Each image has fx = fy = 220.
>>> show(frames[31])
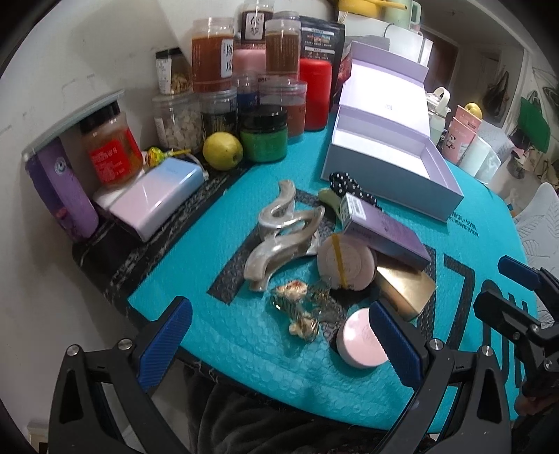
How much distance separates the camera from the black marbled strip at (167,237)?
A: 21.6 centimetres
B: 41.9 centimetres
A
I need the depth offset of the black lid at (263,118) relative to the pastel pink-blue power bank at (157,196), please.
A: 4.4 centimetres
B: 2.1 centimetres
A
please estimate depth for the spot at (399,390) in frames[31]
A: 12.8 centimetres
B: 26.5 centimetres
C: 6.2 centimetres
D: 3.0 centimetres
A
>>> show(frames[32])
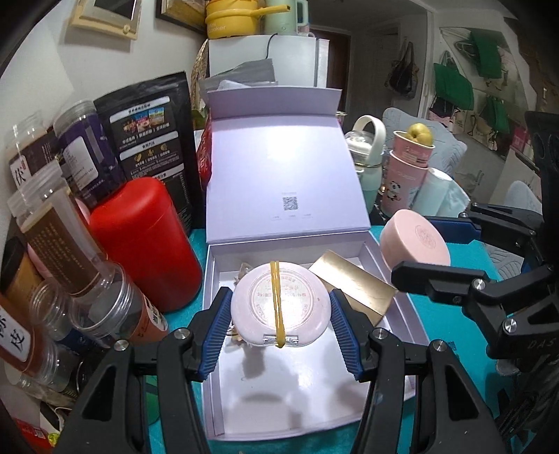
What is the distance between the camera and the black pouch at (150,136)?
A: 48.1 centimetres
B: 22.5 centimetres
B
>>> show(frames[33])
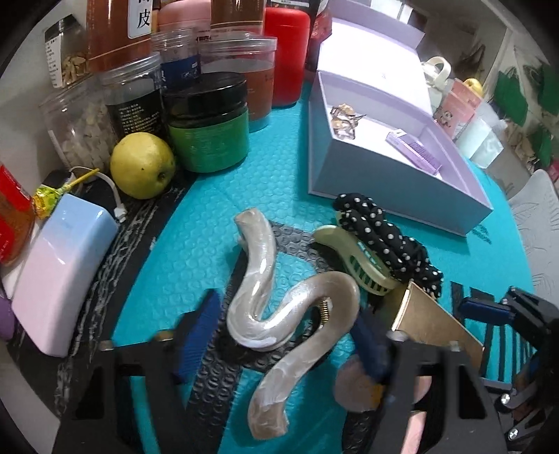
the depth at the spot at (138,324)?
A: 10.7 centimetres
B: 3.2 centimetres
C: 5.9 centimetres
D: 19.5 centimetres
A
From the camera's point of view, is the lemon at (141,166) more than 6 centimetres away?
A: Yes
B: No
A
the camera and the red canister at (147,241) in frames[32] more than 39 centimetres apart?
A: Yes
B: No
B
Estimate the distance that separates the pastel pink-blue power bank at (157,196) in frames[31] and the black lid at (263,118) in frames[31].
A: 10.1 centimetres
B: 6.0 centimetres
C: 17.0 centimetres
C
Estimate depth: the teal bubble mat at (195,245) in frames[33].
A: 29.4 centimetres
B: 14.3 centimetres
B
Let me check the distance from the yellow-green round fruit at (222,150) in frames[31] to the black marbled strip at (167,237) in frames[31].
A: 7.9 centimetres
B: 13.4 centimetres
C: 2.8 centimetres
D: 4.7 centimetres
B
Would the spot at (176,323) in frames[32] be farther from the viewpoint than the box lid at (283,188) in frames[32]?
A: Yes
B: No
B
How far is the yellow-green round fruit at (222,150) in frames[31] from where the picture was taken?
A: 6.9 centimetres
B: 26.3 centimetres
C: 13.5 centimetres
B
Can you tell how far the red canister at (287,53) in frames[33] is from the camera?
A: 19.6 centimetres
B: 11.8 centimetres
A
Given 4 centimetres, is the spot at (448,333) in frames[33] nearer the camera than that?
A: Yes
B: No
B
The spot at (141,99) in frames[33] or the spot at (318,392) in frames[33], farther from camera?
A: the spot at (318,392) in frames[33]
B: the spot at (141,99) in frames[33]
B
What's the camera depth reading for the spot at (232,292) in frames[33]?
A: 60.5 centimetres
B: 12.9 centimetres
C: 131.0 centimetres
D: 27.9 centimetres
B
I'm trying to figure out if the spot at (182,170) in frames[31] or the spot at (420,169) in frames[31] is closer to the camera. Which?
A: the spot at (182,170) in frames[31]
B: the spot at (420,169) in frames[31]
A
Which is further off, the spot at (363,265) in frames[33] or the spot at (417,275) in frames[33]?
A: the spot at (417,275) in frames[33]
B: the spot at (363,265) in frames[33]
B
